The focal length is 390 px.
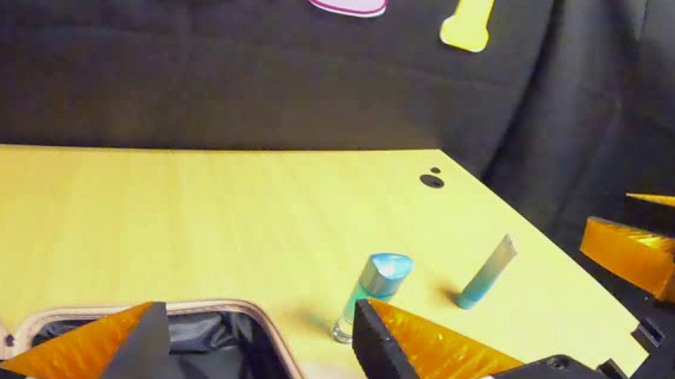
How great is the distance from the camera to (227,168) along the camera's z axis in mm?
643

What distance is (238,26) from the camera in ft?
1.644

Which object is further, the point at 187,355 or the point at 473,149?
the point at 473,149

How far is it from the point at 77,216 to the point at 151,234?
0.370ft

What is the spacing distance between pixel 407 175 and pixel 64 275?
24.80 inches

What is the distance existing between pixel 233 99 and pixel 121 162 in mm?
227

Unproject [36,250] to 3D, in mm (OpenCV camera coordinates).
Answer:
(-361, 103, 364)

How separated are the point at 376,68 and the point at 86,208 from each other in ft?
1.807

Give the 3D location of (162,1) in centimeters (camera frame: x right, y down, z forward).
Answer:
(-23.0, -28.4, 42.0)

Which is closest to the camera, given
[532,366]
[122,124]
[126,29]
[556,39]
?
[532,366]

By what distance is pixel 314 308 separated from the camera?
426mm

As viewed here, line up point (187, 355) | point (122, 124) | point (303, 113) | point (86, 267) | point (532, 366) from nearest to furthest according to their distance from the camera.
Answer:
1. point (532, 366)
2. point (187, 355)
3. point (86, 267)
4. point (122, 124)
5. point (303, 113)

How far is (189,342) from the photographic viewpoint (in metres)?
0.318

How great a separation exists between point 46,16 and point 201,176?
0.375 m

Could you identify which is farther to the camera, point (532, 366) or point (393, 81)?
point (393, 81)

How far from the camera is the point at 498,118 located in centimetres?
93.1

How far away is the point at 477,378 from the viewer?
0.091 metres

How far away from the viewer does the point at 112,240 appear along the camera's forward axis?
427 millimetres

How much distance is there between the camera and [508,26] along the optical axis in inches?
28.72

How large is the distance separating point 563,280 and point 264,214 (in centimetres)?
52.7

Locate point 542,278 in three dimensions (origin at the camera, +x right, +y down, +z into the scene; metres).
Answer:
(0.348, 0.179, 0.564)

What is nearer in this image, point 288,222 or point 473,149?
point 288,222

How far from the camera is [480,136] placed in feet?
3.120
